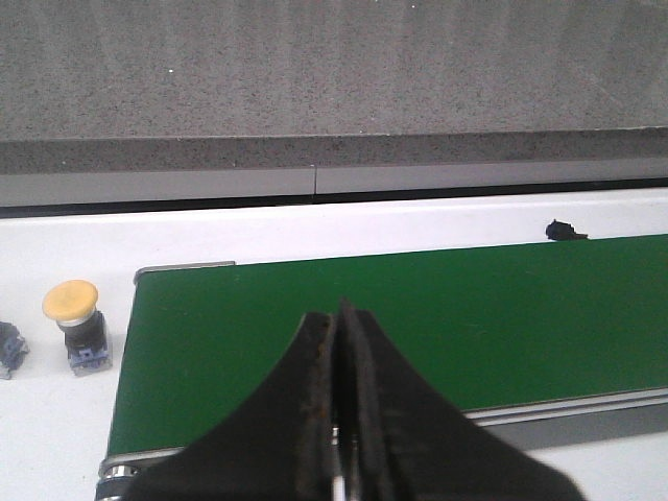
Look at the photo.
Between point (599, 416) and point (400, 46), which is nearer the lens?
=> Point (599, 416)
Measure point (599, 416) to point (422, 212), straight line.
=> 275 mm
Given point (72, 66) and point (270, 38), return the one farther from the camera.
=> Point (270, 38)
Can you see whether point (422, 212) or point (392, 394) is farther from the camera?
=> Point (422, 212)
Camera-to-point (135, 32) range?
=> 692 mm
what's the real distance point (72, 66) to point (135, 32)
=> 115 mm
What distance is there between point (270, 38) and point (400, 46)?
=> 180 mm
